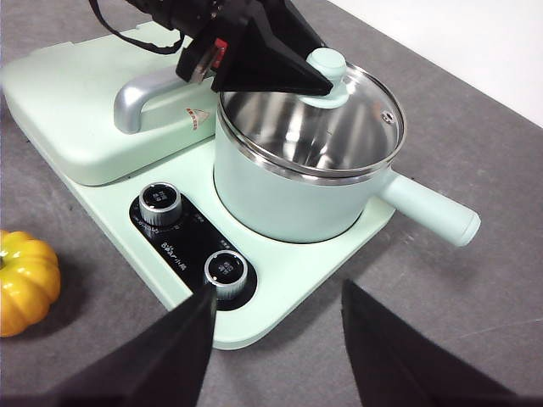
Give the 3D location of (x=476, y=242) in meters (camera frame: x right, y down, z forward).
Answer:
(0.233, 0.048, 0.452)

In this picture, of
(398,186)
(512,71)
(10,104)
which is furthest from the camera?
(512,71)

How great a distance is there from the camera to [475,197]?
50.0 cm

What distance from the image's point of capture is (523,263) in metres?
0.444

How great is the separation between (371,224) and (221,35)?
0.701 feet

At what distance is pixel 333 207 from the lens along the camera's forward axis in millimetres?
302

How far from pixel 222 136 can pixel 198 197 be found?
7.8 centimetres

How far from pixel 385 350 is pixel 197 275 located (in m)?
0.234

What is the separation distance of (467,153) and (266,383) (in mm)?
432

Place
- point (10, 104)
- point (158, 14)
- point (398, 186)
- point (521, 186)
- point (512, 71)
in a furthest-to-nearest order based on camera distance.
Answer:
point (512, 71)
point (521, 186)
point (10, 104)
point (398, 186)
point (158, 14)

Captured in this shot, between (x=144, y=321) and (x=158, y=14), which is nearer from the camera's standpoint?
(x=158, y=14)

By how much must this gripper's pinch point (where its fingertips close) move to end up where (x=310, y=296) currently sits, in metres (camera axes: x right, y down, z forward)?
(0.031, 0.062, 0.247)

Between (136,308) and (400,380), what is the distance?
0.990 ft

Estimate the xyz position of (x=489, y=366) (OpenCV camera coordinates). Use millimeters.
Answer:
(196, 154, 358)

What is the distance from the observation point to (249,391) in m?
0.308

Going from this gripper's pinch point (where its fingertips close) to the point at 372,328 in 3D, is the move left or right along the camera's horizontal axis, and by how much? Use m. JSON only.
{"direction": "right", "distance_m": 0.021}

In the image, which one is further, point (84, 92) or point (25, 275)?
point (84, 92)

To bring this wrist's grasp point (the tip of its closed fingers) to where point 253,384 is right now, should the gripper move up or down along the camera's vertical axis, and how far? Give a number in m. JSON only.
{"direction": "down", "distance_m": 0.119}

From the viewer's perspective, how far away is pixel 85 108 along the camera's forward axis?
0.344m

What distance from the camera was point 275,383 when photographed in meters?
0.316

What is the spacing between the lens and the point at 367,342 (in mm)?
94

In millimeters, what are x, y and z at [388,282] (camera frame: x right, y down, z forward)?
(113, 83, 396)

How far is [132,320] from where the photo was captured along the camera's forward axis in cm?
32.6

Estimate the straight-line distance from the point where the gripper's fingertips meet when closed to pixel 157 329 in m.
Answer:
0.044

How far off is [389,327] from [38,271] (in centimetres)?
29.0

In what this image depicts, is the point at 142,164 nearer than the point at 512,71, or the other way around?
the point at 142,164

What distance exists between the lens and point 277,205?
0.299m
